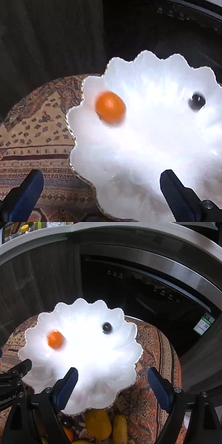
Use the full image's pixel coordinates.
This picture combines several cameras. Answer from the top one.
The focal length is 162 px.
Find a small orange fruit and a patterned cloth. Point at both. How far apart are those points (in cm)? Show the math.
Small orange fruit: pixel (111, 107), depth ≈ 22.4 cm
Patterned cloth: pixel (40, 132), depth ≈ 26.6 cm
Offset across the image ≈ 12.4 cm
Depth offset = 26.6 - 22.4 = 4.2 cm
Total distance = √(offset across the image² + depth offset²) = √(12.4² + 4.2²) = 13.1 cm
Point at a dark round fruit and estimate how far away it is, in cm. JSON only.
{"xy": [197, 100], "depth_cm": 24.7}
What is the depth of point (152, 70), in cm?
26.1
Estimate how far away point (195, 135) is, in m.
0.236
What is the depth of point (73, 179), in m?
0.223
